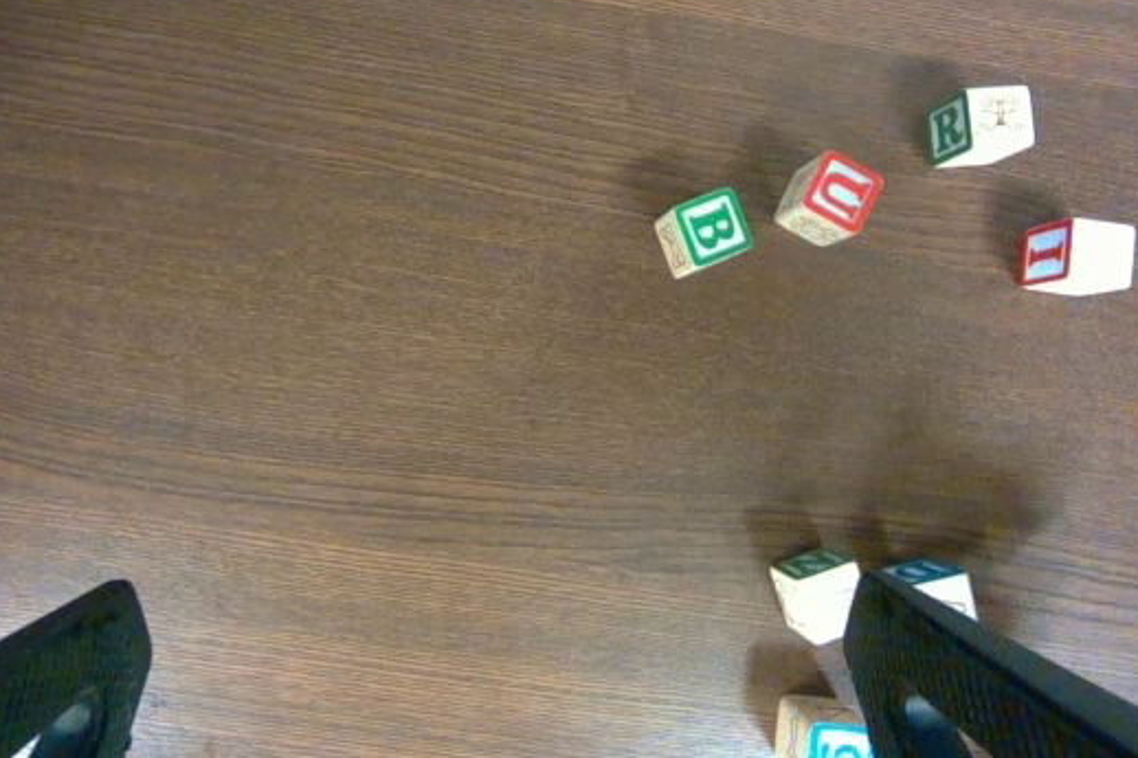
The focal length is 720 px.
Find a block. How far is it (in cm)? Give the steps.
Location: (835, 185)
Edges: (809, 240), (849, 159)
Apparent span = √((849 - 809)² + (240 - 159)²) = 90 px
Physical span ≈ 4.0 cm
Depth = focal length × physical span / apparent span = 720 × 4.0 / 90 = 32.0 cm
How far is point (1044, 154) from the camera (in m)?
0.364
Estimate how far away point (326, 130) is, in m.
0.342
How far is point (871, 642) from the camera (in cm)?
9.0
